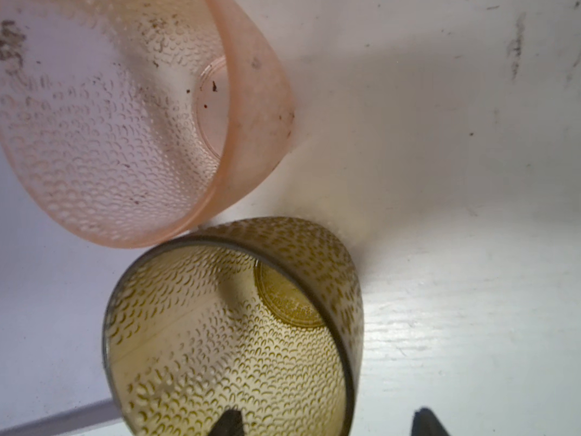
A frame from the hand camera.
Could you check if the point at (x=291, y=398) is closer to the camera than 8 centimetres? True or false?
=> false
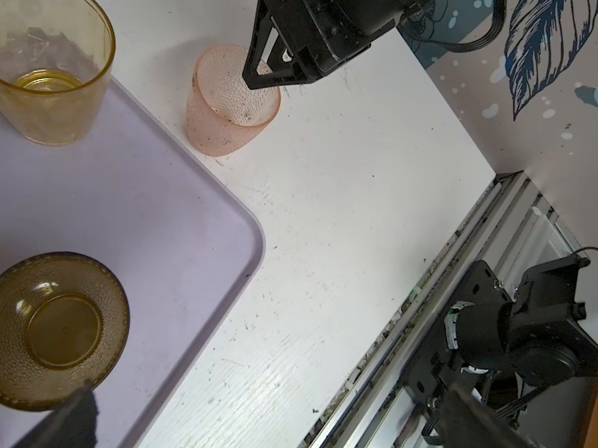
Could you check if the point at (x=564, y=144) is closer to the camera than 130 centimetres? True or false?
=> true
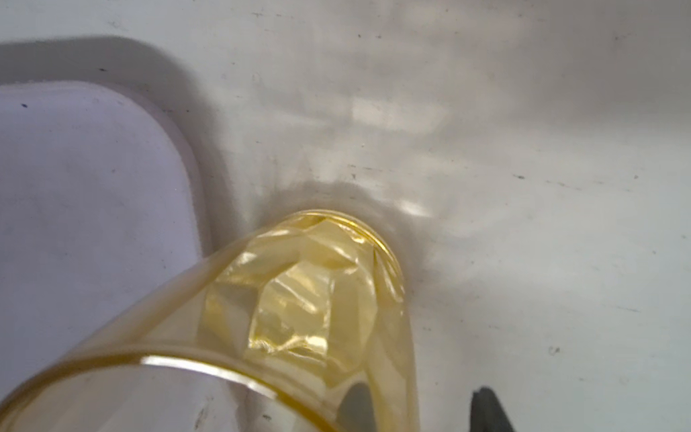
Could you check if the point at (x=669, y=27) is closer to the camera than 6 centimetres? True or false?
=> false
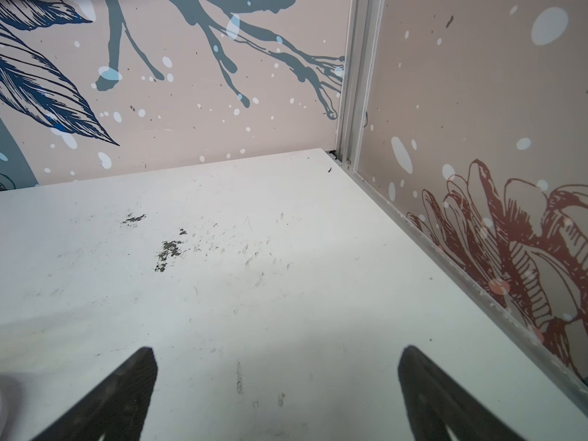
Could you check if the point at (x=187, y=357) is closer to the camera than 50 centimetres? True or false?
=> true
